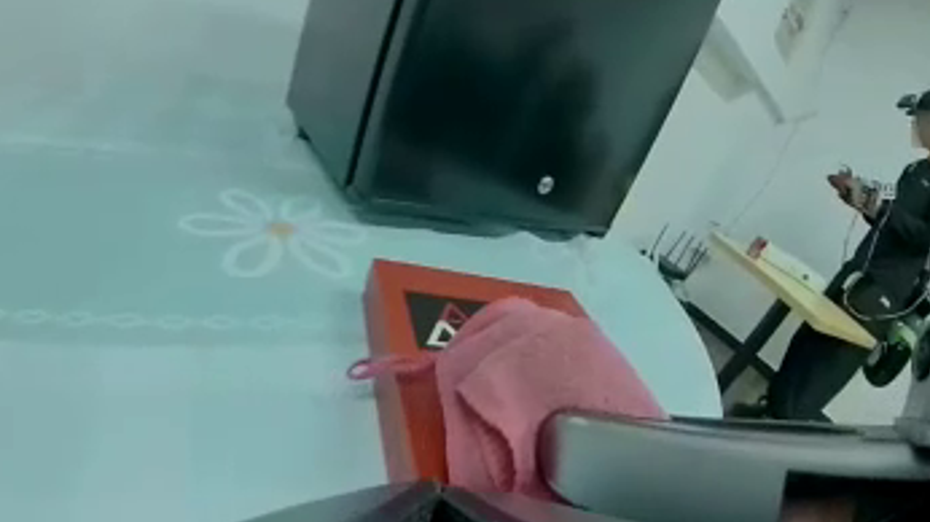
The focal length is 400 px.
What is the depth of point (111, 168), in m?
0.31
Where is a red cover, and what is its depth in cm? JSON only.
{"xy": [417, 308], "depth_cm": 23.6}
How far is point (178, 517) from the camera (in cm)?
12.7
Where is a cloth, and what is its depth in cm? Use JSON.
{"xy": [517, 364], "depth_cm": 13.5}
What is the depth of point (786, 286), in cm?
117.0
